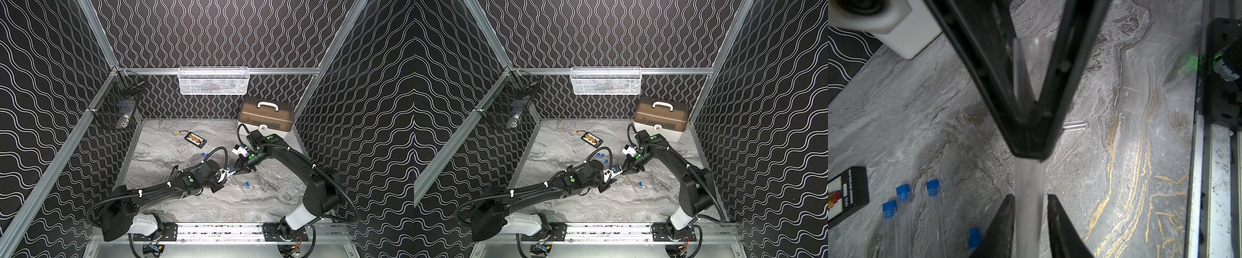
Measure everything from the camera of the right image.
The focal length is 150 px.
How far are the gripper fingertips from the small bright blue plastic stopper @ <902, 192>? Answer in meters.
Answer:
0.253 m
